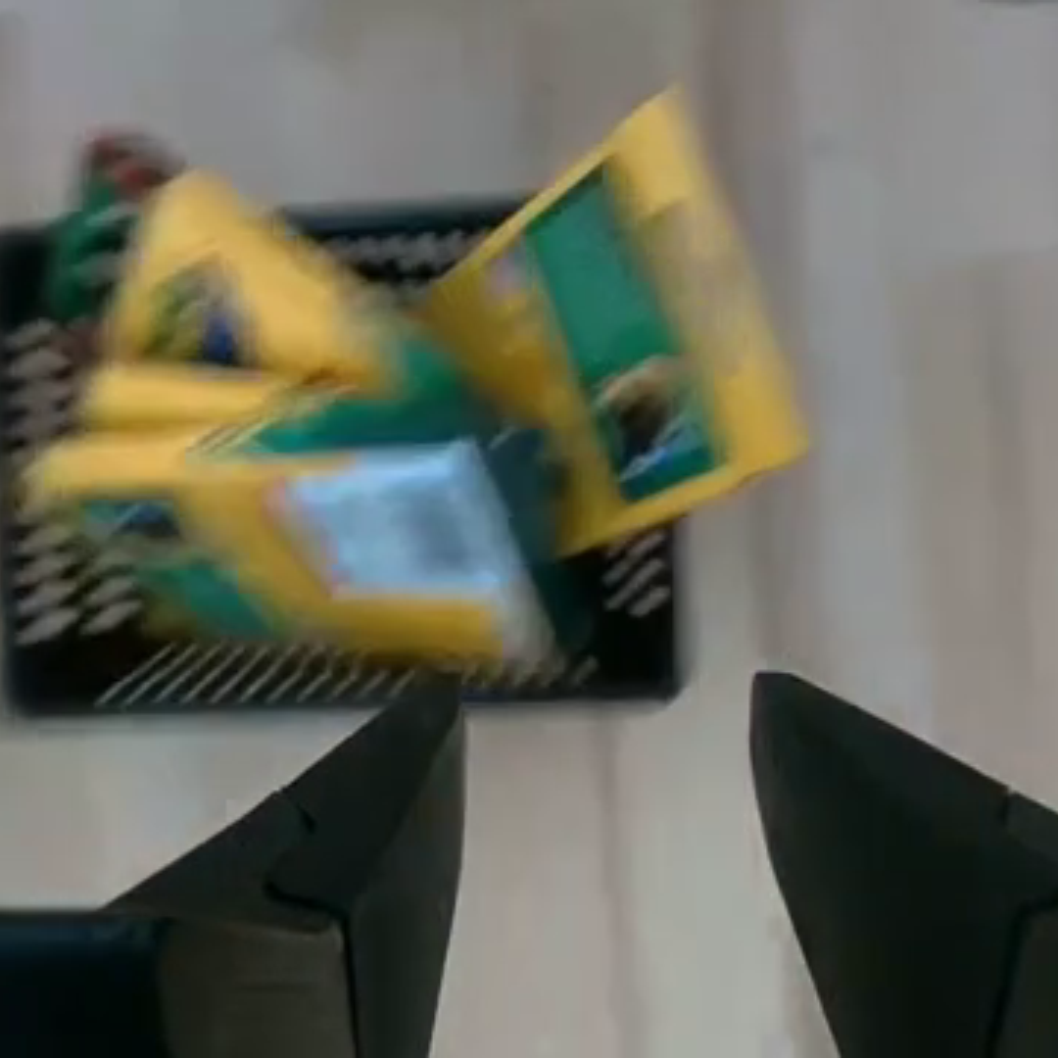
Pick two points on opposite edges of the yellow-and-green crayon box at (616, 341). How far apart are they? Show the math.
True size ≈ 6.8 cm
Opposite edges: (543, 194), (698, 504)
Size in the image = √((698 − 543)² + (504 − 194)²) = 347 px
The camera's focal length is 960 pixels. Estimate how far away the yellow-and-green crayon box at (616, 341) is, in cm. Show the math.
Distance from the camera = focal length × true size ÷ size in the image = 960 × 6.8 ÷ 347 = 18.8 cm
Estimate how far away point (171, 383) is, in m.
0.19
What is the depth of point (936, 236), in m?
0.26
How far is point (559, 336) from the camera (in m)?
0.19
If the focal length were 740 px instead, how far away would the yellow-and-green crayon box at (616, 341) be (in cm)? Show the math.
Distance from the camera = focal length × true size ÷ size in the image = 740 × 6.8 ÷ 347 = 14.5 cm
